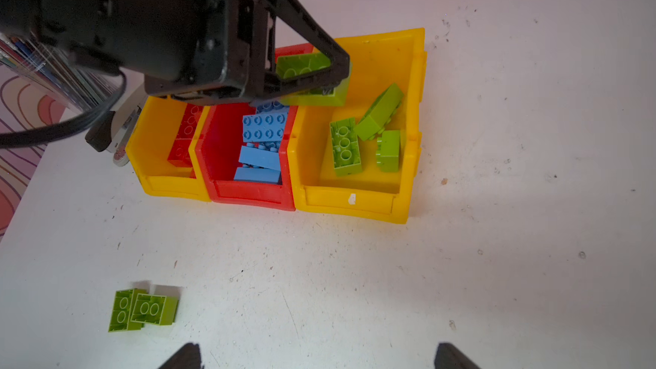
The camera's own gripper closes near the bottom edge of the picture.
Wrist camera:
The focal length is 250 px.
Would lining up on the yellow bin seen at column 372, row 194 mean heading right? Reply YES or NO. Answer: YES
fingertips to the blue brick seen at column 262, row 158, forward component along the approach axis only? Tell me briefly. Answer: Roughly 23.7 cm ahead of the tips.
For alignment with the blue brick seen at column 262, row 158, what lateral step should the arm take? Tell me briefly. Answer: Close to 6.0 cm to the left.
In the approach direction, what's the distance between the fingertips and the green brick seen at column 370, row 127? Tell me briefly. Answer: 22.6 cm forward.
Are you pointing at the green brick seen at column 370, row 127 closely enough that the miss is under 3 cm? Reply YES or NO. Answer: NO
